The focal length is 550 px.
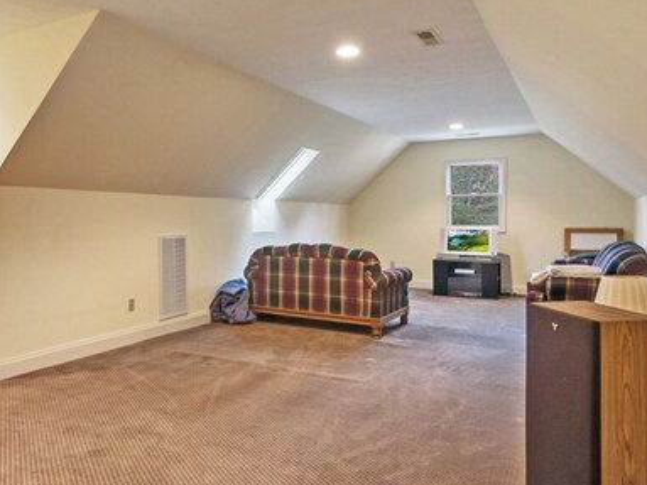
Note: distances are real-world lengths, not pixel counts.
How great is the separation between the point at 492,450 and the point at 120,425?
1.89 meters

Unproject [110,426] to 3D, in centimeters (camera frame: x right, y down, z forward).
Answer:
(-114, 98, 284)

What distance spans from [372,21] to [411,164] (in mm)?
5687

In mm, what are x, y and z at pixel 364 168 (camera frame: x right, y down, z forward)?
(591, -1129, 8425)

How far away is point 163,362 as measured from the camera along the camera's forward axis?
4120 mm

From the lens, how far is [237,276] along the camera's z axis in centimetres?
625

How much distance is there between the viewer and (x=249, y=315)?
18.8 feet

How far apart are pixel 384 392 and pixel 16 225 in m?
2.77

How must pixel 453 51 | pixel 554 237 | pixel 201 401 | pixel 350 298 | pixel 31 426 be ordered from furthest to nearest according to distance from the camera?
1. pixel 554 237
2. pixel 350 298
3. pixel 453 51
4. pixel 201 401
5. pixel 31 426

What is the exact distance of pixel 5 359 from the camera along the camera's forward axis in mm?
3609

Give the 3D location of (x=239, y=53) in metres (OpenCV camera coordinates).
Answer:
(-0.62, -1.38, 3.94)

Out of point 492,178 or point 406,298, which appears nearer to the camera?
point 406,298

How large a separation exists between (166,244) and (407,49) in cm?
277

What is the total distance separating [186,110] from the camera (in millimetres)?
4394

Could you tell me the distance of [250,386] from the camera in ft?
11.9

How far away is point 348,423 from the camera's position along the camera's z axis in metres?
3.03

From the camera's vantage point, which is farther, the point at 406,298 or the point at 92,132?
the point at 406,298

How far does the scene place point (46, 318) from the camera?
3919 mm

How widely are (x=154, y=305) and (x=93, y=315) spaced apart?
716 mm

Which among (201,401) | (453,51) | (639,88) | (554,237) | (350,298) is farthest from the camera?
(554,237)

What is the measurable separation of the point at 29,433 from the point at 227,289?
316 cm

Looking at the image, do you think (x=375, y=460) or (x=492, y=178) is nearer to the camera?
(x=375, y=460)

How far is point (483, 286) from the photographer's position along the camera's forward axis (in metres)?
7.85
